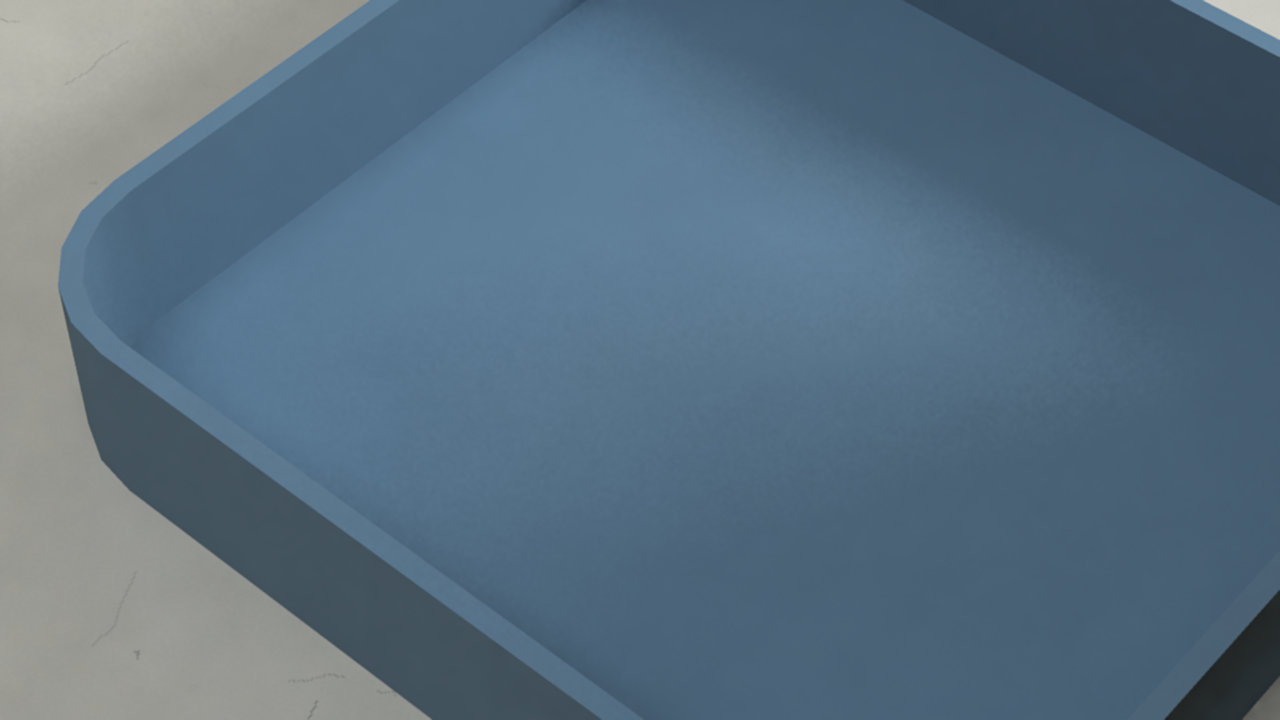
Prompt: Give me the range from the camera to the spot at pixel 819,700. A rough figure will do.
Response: ~0.69 m

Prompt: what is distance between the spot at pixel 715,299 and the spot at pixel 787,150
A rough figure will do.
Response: ~0.06 m

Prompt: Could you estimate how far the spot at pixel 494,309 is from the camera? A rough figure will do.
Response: ~0.77 m

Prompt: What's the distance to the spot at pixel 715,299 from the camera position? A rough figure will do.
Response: ~0.78 m

